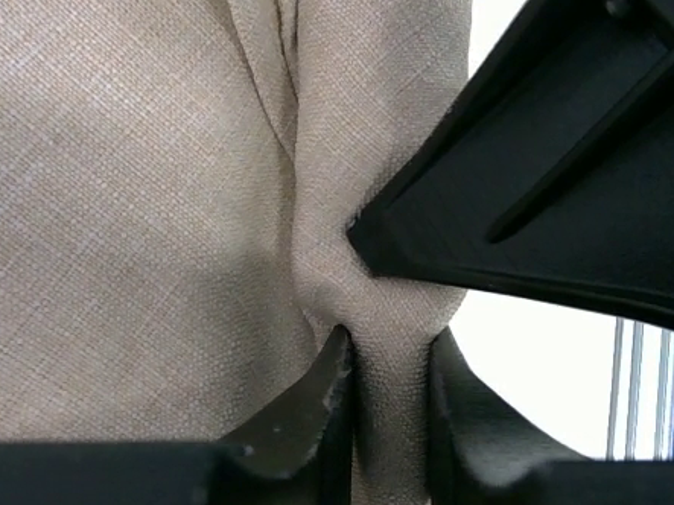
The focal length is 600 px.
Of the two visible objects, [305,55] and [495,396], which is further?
[305,55]

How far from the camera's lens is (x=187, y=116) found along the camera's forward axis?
13.8cm

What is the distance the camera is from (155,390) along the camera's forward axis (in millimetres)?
134

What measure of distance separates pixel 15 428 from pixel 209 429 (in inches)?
1.54

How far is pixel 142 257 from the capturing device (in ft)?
0.43

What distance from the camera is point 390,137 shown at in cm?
13.4

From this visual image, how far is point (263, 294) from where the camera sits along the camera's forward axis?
0.493 feet

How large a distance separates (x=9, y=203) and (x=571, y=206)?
0.10m

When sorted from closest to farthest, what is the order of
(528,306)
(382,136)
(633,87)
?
(633,87) < (382,136) < (528,306)

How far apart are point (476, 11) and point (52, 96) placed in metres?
0.13

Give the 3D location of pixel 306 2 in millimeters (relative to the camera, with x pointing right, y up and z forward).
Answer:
(-7, 58, 139)

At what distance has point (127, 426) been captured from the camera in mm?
130

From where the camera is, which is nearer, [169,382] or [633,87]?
[633,87]

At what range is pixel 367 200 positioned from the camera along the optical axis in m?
0.14

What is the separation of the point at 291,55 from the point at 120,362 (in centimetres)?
8.2

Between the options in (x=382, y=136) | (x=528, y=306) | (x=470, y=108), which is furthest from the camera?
(x=528, y=306)

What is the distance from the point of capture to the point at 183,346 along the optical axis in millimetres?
138

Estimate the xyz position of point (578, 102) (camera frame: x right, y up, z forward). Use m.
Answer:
(0.042, 0.026, 0.100)

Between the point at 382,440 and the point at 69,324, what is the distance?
0.07 m

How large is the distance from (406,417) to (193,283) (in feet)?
0.19

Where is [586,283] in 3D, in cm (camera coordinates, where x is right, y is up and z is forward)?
(4.4, -0.5, 10.1)

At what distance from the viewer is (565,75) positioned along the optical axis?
0.10 metres

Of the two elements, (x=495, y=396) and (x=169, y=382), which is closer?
(x=495, y=396)
